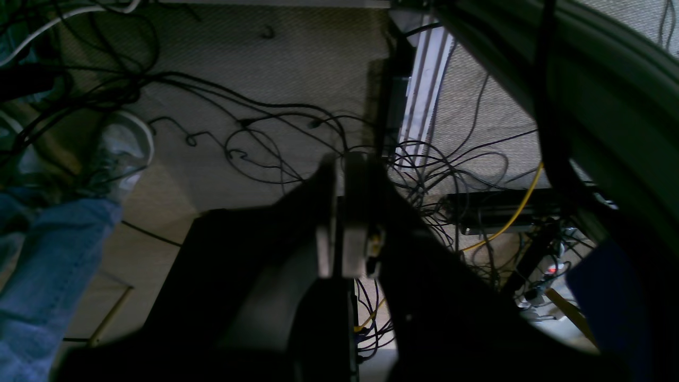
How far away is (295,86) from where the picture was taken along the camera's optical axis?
57.8cm

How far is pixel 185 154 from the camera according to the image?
0.70m

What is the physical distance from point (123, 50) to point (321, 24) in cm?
38.9

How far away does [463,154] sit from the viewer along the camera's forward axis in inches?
27.94

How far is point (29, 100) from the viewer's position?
0.63 metres

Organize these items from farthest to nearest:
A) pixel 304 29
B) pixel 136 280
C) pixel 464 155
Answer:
1. pixel 136 280
2. pixel 464 155
3. pixel 304 29

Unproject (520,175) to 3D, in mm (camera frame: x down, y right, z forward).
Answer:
(-49, 459, 749)

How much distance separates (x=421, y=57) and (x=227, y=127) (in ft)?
1.42

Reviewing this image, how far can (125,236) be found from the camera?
83.9 centimetres

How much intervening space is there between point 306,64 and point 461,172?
46.2 centimetres

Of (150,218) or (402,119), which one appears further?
(150,218)

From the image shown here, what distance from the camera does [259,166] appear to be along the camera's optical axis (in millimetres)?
712

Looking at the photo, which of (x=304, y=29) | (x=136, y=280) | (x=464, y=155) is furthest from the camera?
(x=136, y=280)

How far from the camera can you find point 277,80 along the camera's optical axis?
57.4 centimetres

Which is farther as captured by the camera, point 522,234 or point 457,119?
point 522,234

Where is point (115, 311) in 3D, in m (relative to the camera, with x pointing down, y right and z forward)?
(0.430, -0.843, 1.047)

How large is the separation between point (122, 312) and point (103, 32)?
101.3 cm

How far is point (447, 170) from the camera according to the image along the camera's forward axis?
740 millimetres

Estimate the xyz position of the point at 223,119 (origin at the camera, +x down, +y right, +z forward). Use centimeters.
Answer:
(-16.4, -26.7, 63.3)

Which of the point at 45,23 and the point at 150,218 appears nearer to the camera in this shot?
the point at 45,23

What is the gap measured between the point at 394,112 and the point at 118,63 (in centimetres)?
56.3

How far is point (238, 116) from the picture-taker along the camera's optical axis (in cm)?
62.7

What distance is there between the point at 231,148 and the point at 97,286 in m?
0.80
